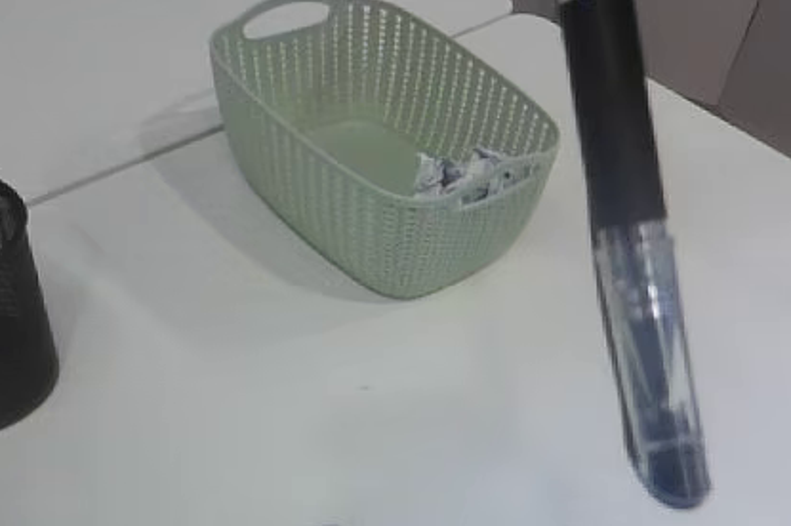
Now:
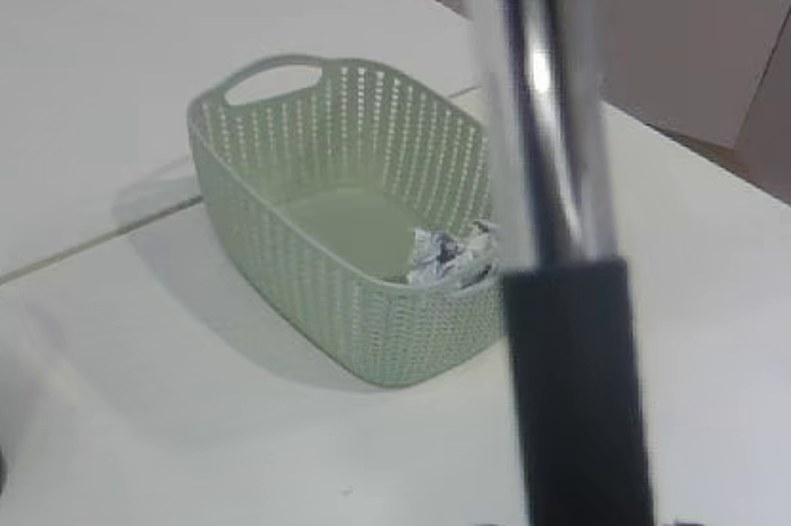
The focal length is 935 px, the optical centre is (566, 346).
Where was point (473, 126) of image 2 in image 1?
[471, 60]
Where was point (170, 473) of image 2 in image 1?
[206, 367]
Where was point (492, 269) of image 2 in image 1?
[492, 188]
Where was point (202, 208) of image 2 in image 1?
[223, 136]
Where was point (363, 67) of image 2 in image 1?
[367, 5]
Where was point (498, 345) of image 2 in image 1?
[496, 263]
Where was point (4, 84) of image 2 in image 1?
[29, 23]
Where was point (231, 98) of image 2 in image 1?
[248, 31]
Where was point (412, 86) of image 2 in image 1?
[414, 23]
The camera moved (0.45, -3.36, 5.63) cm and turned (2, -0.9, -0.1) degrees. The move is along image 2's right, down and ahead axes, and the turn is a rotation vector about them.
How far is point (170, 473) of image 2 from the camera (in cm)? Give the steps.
Same point in image 1: (206, 367)
Lens distortion: small
Without the rotation = (206, 367) rotated by (-2, 0.9, 0.1) degrees = (222, 399)
Disparity in y = 399 - 473 = -74 px
Pixels from centre = 399 - 346 = 53 px
Depth = (focal length · move down - pixels from centre · move ahead) / disparity = (935 · (-3.36) - 53 · 5.63) / (-74) = (-3141.6 - 298.39) / (-74) = -3439.99 / (-74) = 46.5 cm
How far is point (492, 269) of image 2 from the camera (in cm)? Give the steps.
Same point in image 1: (492, 188)
Lens distortion: small
Without the rotation = (492, 188) rotated by (-2, 0.9, 0.1) degrees = (507, 221)
Disparity in y = 221 - 269 = -48 px
Pixels from centre = 221 - 346 = -125 px
Depth = (focal length · move down - pixels from centre · move ahead) / disparity = (935 · (-3.36) - (-125) · 5.63) / (-48) = (-3141.6 - (-703.75)) / (-48) = -2437.85 / (-48) = 50.8 cm
